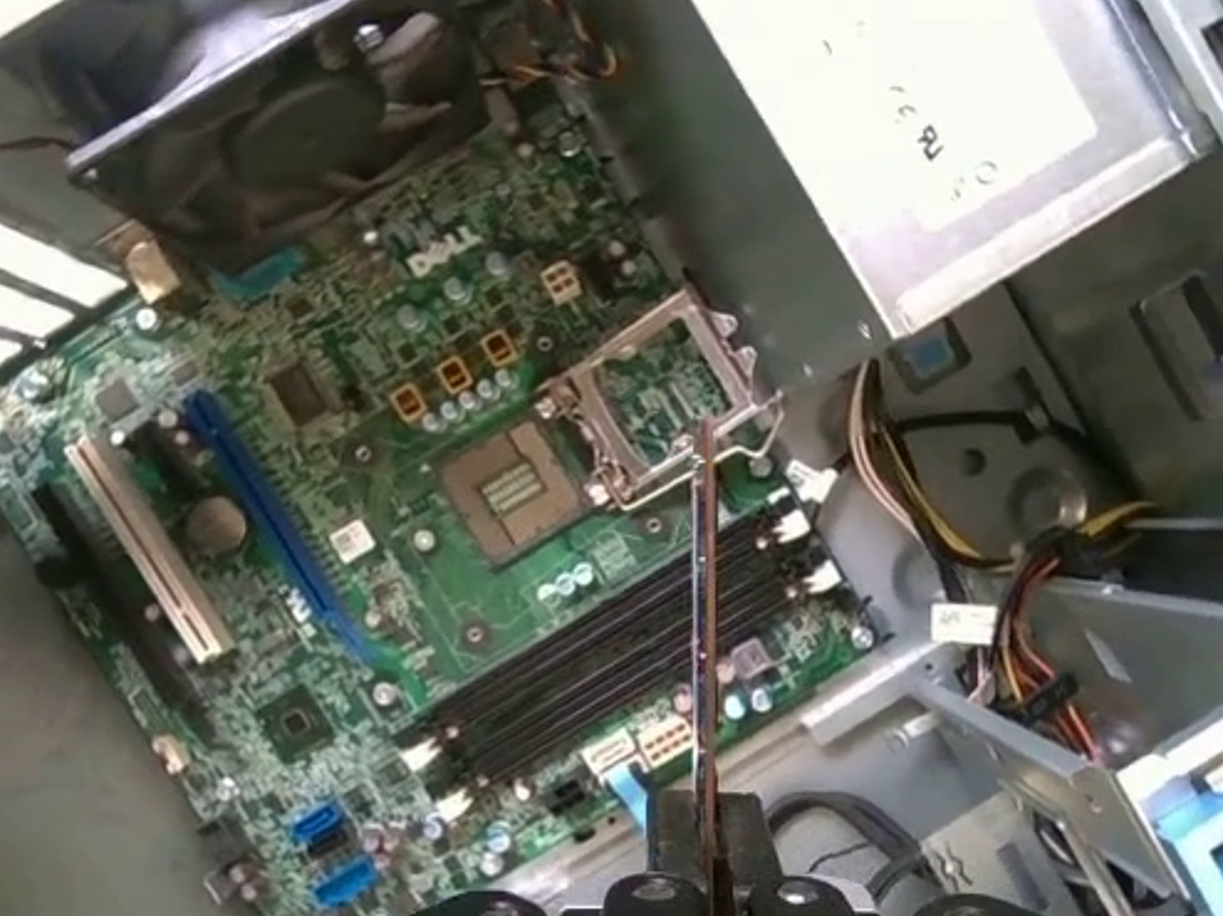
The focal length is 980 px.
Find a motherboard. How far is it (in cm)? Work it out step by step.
Position in the image: (350, 503)
Opposite edges: (128, 700), (746, 351)
Apparent span = √((746 − 128)² + (700 − 351)²) = 710 px
Real span ≈ 25.0 cm
Depth = focal length × real span ÷ apparent span = 980 × 25.0 ÷ 710 = 34.5 cm
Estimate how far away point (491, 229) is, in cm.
34.4
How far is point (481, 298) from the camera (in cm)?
34.5
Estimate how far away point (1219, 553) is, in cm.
25.8
